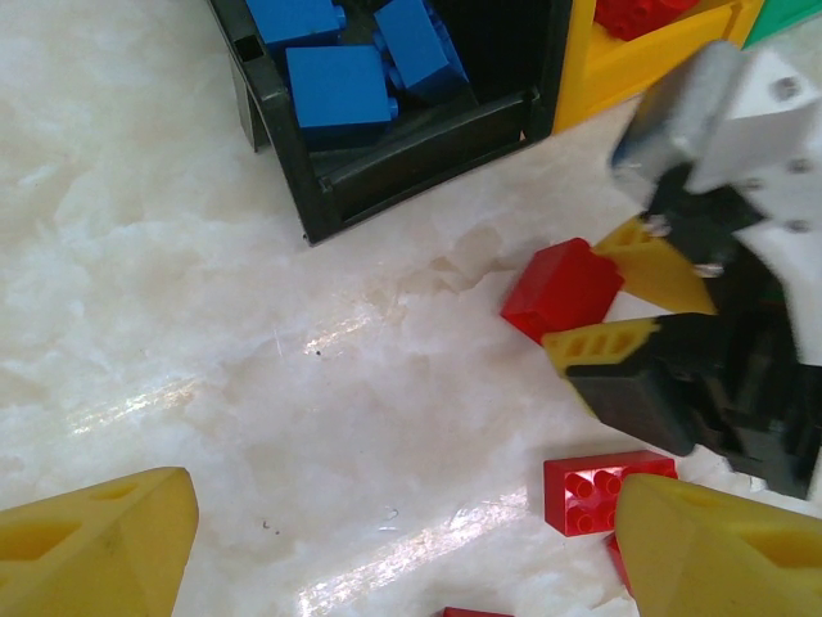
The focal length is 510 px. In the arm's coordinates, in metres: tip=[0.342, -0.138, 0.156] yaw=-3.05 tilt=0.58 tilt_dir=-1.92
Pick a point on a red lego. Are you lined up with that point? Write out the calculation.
Red lego: pixel (567, 289)
Where the gripper would land: (321, 407)
Error right in the image ≈ 0.101 m
Error up in the image ≈ 0.053 m
Image right, in the arm's axes = (cos(yaw), sin(yaw)) = (cos(-3.05), sin(-3.05)) = (-0.996, -0.091)
Image up, in the arm's axes = (-sin(yaw), cos(yaw)) = (0.091, -0.996)
Move = error right * image right + error up * image up = 0.101 * (-0.996, -0.091) + 0.053 * (0.091, -0.996) = (-0.096, -0.062) m
New position = tip + move = (0.342, -0.138) + (-0.096, -0.062) = (0.246, -0.200) m
Length of the move = sqrt((-0.096)^2 + (-0.062)^2) = 0.114 m
Lined up (within 0.02 m)? 0.114 >= 0.02, so no
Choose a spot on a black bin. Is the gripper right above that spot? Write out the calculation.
Black bin: pixel (509, 41)
Where the gripper would land: (321, 407)
Error right in the image ≈ 0.069 m
Error up in the image ≈ 0.154 m
Image right, in the arm's axes = (cos(yaw), sin(yaw)) = (cos(-3.05), sin(-3.05)) = (-0.996, -0.091)
Image up, in the arm's axes = (-sin(yaw), cos(yaw)) = (0.091, -0.996)
Move = error right * image right + error up * image up = 0.069 * (-0.996, -0.091) + 0.154 * (0.091, -0.996) = (-0.055, -0.160) m
New position = tip + move = (0.342, -0.138) + (-0.055, -0.160) = (0.287, -0.298) m
Length of the move = sqrt((-0.055)^2 + (-0.160)^2) = 0.169 m
Lined up (within 0.02 m)? 0.169 >= 0.02, so no
